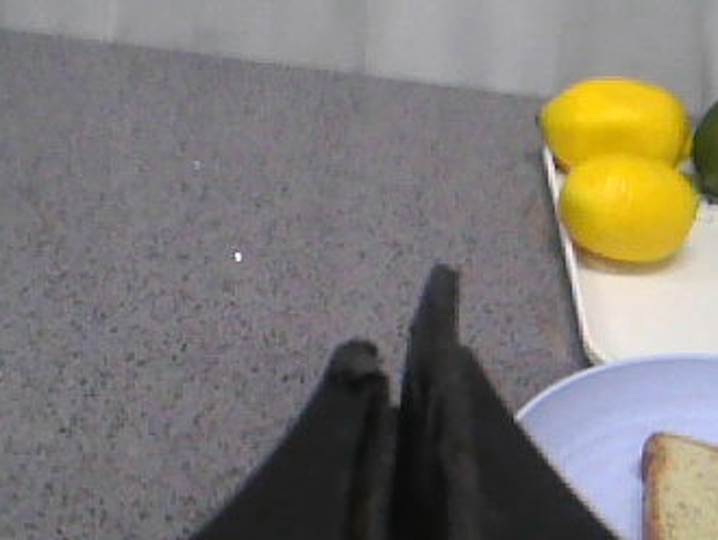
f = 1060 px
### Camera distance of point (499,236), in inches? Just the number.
22.5

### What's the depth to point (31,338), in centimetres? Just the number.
46.5

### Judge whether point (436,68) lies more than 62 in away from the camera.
No

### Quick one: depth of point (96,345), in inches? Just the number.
18.3

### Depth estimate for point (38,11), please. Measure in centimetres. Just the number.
77.3

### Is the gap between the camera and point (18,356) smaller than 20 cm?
No

